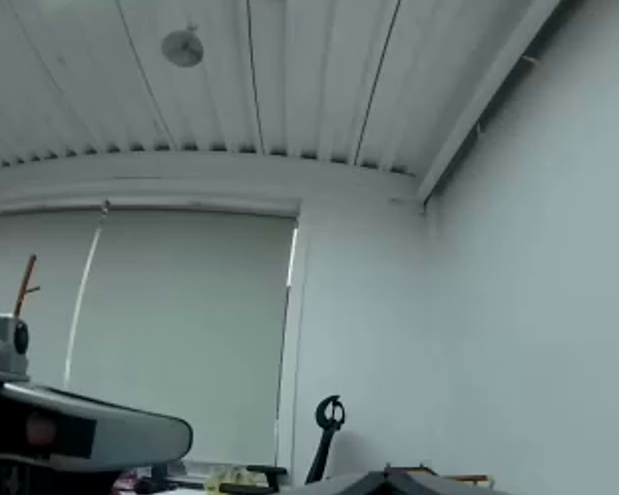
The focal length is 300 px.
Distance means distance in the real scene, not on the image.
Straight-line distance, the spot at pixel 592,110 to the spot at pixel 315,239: 1.76 metres.
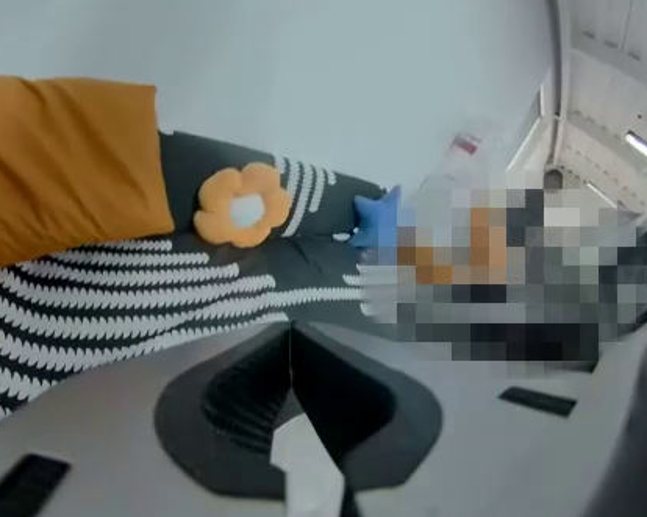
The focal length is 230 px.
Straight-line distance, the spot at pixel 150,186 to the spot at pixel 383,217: 0.92 metres.
